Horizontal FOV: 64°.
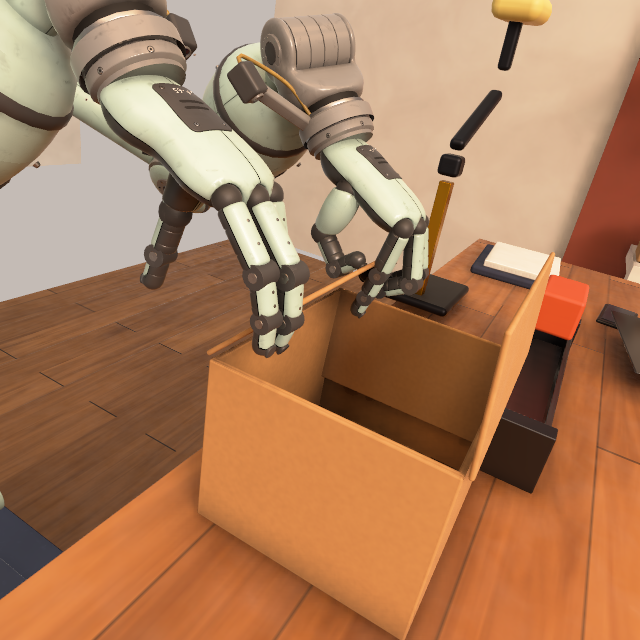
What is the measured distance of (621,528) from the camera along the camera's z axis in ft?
1.72

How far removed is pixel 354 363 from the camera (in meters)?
0.57

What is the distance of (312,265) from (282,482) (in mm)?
2983

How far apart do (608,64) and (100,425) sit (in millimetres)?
2712

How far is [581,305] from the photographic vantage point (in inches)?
27.52

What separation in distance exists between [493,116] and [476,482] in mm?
2637

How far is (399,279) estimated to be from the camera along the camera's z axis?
0.44 meters

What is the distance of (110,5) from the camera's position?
0.28 metres

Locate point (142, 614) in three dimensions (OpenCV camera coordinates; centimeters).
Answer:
(-12.7, 21.1, 36.6)

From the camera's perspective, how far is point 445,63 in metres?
2.77

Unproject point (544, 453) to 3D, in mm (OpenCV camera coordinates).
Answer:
(232, 138, 528)

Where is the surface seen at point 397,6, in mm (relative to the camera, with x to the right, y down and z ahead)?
(426, -1722, 2802)

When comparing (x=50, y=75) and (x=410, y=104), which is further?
(x=410, y=104)

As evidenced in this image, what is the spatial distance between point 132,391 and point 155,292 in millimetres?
875

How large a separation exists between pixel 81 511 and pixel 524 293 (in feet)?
4.04

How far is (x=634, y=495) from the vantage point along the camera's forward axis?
0.58 metres

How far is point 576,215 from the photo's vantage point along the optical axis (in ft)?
8.82

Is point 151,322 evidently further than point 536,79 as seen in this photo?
No

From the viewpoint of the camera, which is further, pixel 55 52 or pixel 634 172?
pixel 634 172

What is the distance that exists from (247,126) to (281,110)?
0.283 ft

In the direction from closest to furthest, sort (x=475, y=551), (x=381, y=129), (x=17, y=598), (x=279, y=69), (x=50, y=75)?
(x=50, y=75)
(x=17, y=598)
(x=279, y=69)
(x=475, y=551)
(x=381, y=129)

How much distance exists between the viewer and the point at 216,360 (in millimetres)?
387

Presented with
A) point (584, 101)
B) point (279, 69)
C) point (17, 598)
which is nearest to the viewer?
point (17, 598)
